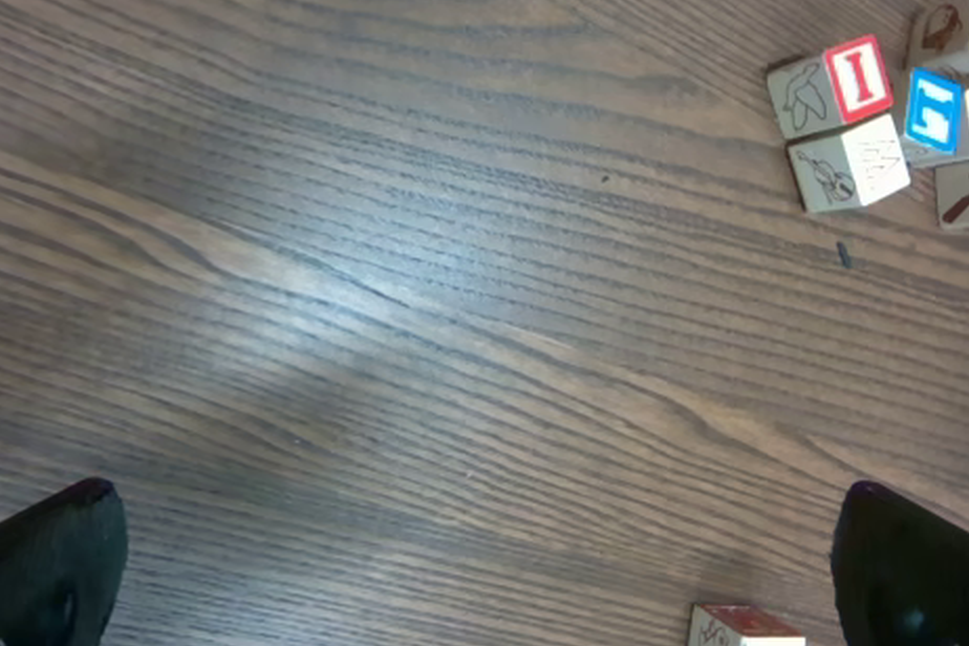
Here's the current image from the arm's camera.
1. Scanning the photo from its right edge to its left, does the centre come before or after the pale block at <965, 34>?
After
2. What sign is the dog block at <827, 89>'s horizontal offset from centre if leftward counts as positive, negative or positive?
Negative
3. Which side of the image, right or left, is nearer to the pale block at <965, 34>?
Right
